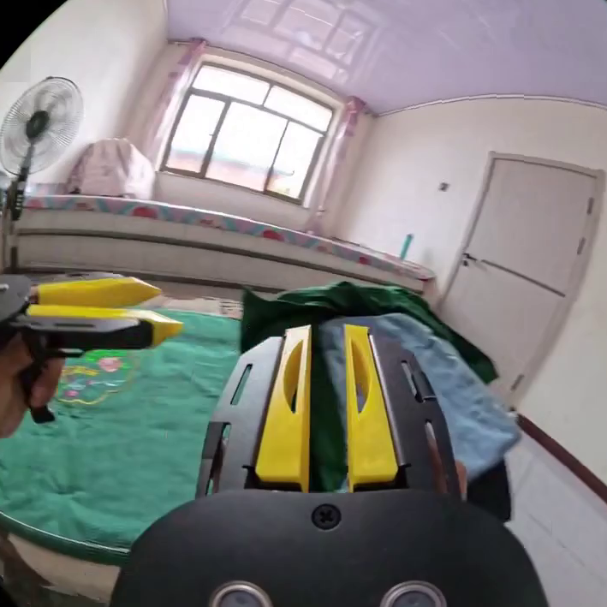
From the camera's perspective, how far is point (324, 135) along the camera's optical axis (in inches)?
138.96

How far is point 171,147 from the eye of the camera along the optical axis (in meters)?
2.916

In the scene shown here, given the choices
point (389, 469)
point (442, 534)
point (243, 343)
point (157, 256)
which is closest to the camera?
point (442, 534)

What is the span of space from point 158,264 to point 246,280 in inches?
24.65

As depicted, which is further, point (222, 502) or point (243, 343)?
point (243, 343)

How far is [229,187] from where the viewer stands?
337.3 centimetres

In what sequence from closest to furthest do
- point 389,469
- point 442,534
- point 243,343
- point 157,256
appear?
point 442,534
point 389,469
point 243,343
point 157,256

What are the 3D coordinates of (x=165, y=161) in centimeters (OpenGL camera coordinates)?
(-203.1, 208.3, -294.7)

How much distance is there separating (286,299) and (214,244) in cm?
122.7

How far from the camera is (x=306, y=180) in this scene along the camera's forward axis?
12.461ft

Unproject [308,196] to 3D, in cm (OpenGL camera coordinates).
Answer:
(4.9, 178.8, -387.8)

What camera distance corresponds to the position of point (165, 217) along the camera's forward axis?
1.396 m

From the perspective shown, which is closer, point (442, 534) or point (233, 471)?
point (442, 534)

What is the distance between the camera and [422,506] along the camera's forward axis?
3.7 centimetres

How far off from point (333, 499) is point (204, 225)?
170.8 cm

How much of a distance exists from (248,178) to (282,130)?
3.046ft

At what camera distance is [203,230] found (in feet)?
5.003

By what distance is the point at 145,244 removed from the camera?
4.600ft

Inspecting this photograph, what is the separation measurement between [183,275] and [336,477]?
63.58 inches

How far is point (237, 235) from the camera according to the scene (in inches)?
63.87

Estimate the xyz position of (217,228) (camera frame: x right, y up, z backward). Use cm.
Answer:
(-57.6, 50.8, -155.5)

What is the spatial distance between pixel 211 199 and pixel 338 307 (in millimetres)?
3462
